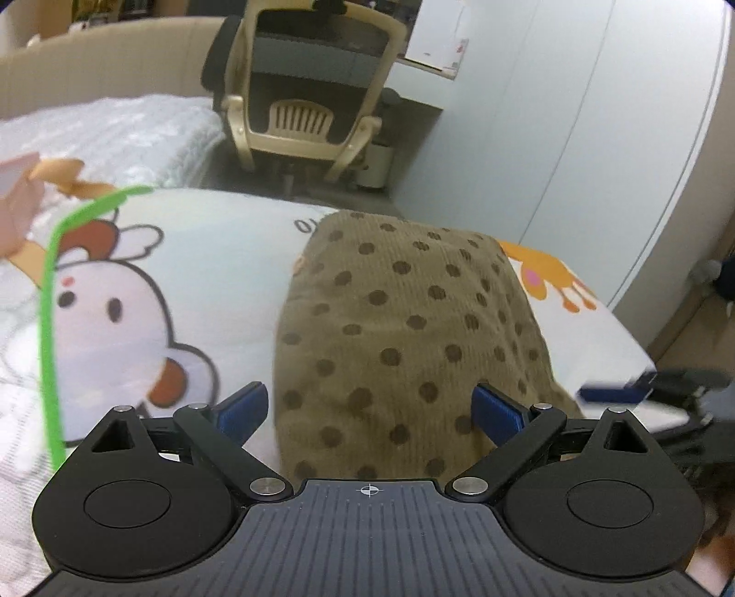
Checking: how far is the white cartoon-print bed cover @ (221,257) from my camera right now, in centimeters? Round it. Approx. 26 centimeters.
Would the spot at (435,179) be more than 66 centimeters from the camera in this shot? Yes.
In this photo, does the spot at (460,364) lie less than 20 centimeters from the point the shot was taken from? Yes.
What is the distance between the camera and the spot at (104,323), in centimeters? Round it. Approx. 19 centimeters.
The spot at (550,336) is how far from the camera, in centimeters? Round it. Approx. 32 centimeters.
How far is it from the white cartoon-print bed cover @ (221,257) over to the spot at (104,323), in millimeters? Approx. 110 millimeters.
